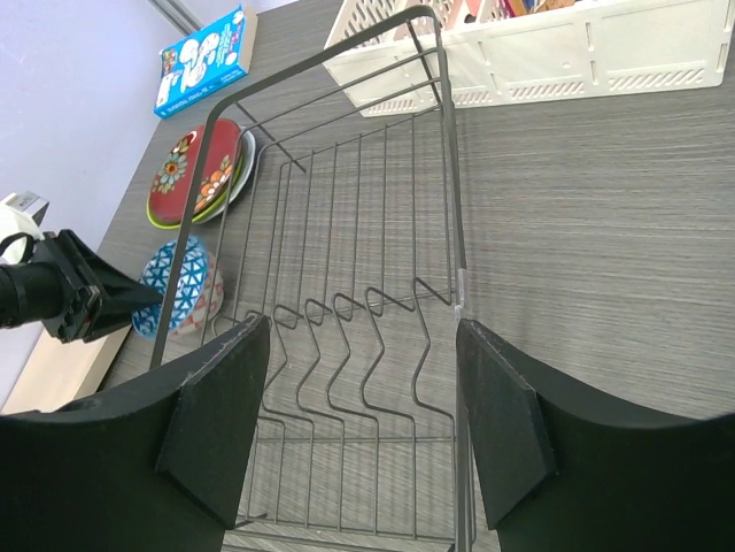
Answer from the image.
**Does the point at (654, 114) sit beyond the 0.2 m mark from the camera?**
yes

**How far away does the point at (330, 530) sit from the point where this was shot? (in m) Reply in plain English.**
Roughly 0.338 m.

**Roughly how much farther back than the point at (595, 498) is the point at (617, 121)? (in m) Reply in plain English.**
The point at (617, 121) is farther by 0.292 m.

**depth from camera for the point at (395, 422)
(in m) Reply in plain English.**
Somewhere near 0.353 m.

